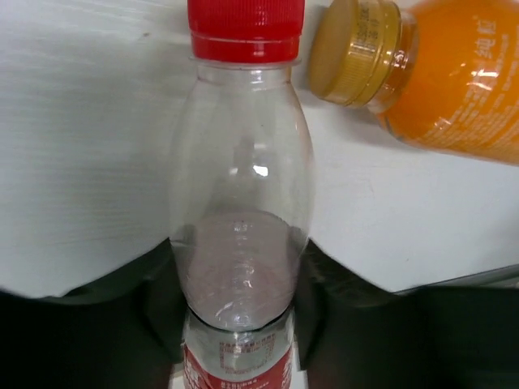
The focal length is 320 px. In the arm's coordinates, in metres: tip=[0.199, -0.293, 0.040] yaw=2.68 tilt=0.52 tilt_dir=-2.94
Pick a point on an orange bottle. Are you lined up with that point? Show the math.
Orange bottle: at (454, 81)
Spot straight below the gripper: (223, 205)
Error right in the image ≈ 0.071 m
Error up in the image ≈ 0.069 m
Image right, in the arm's axes = (cos(yaw), sin(yaw)) = (cos(2.68), sin(2.68)) = (-0.895, 0.445)
Image up, in the arm's axes = (-sin(yaw), cos(yaw)) = (-0.445, -0.895)
Move = error right · image right + error up · image up = 0.071 · (-0.895, 0.445) + 0.069 · (-0.445, -0.895) = (-0.094, -0.030) m
New position = tip + move = (0.199, -0.293) + (-0.094, -0.030) = (0.105, -0.323) m
Length of the move = √((-0.094)² + (-0.030)²) = 0.099 m
Lined up (within 0.02 m)? 0.099 ≥ 0.02, so no
